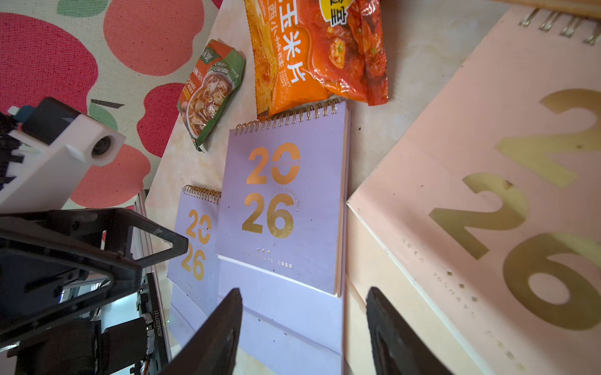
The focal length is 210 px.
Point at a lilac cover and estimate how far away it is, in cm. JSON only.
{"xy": [307, 250], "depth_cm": 17.0}
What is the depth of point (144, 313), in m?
0.385
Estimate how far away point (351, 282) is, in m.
0.159
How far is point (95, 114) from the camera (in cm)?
40.4
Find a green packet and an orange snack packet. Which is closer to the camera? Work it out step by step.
Green packet: pixel (216, 77), depth ≈ 30.2 cm
Orange snack packet: pixel (318, 44), depth ≈ 15.1 cm
Depths: 15.1 < 30.2
Closer: orange snack packet
